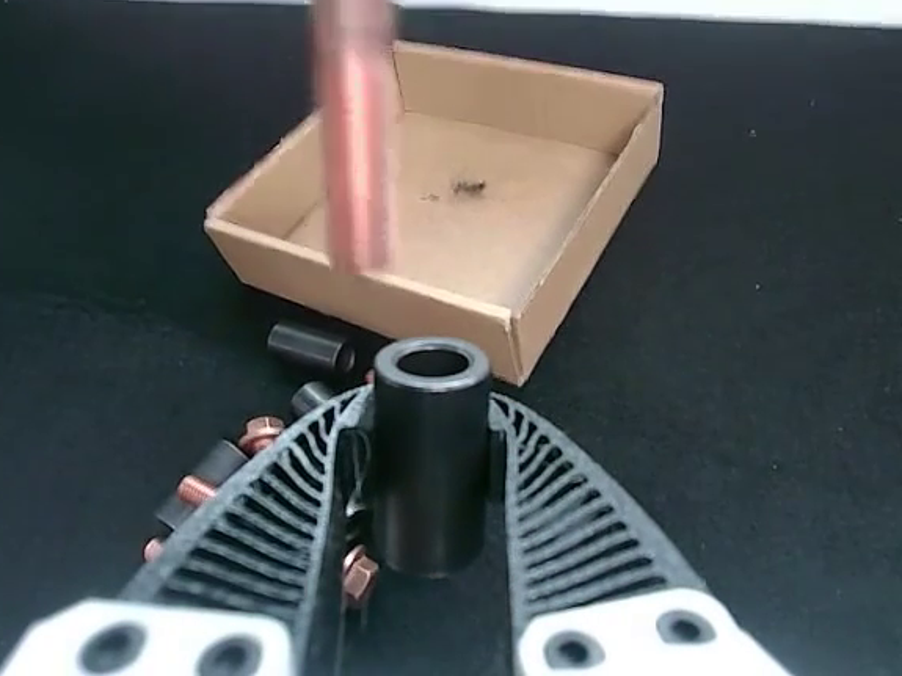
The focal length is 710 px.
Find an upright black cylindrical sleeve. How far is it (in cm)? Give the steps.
Pixel: (427, 472)
Opposite edges: (418, 574), (439, 338)
Size in pixels = √((439 - 418)² + (574 - 338)²) = 237 px
Actual size ≈ 4.2 cm
Distance = focal length × actual size / size in pixels = 710 × 4.2 / 237 = 12.6 cm
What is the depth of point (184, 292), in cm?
34.2
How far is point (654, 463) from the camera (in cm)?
25.2
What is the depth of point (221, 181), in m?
0.396
